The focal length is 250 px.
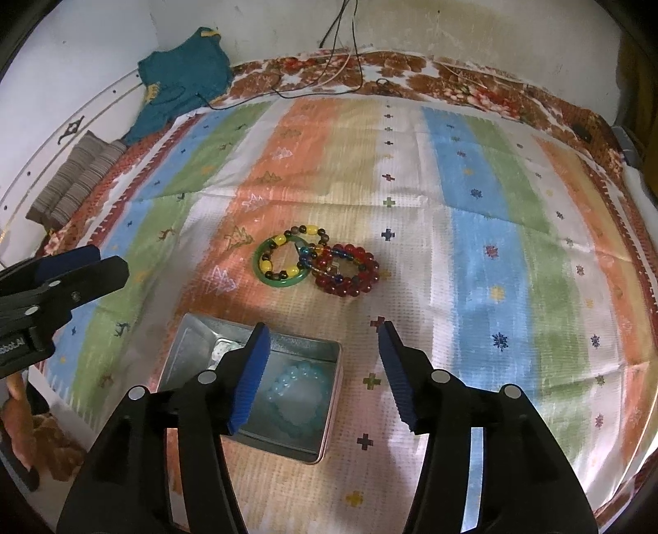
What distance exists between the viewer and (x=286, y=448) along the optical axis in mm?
175

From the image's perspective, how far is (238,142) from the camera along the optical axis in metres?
0.459

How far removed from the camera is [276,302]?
0.886 feet

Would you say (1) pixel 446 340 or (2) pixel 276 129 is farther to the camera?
(2) pixel 276 129

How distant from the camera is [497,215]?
0.306 m

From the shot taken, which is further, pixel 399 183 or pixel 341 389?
pixel 399 183

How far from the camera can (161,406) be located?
0.201 ft

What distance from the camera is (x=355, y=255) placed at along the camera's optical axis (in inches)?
11.39

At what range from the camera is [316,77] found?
2.045ft

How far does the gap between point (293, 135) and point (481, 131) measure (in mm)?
428

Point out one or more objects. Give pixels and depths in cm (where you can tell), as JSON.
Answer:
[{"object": "yellow-and-brown bead bracelet", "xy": [303, 231]}, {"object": "red bead bracelet", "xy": [350, 272]}, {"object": "striped cloth", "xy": [492, 205], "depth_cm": 31.7}, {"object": "metal tin", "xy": [333, 369]}, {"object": "green bangle", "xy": [285, 282]}, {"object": "pale blue bracelet", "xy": [303, 390]}]

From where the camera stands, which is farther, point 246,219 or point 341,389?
point 246,219

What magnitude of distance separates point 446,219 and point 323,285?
0.590ft

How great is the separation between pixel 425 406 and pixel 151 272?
368 millimetres

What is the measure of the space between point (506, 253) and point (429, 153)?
0.227 m

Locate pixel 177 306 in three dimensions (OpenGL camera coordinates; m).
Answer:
(-0.181, -0.045, -0.263)

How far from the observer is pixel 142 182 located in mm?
441

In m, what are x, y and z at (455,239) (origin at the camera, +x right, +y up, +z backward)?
(0.158, 0.037, -0.286)
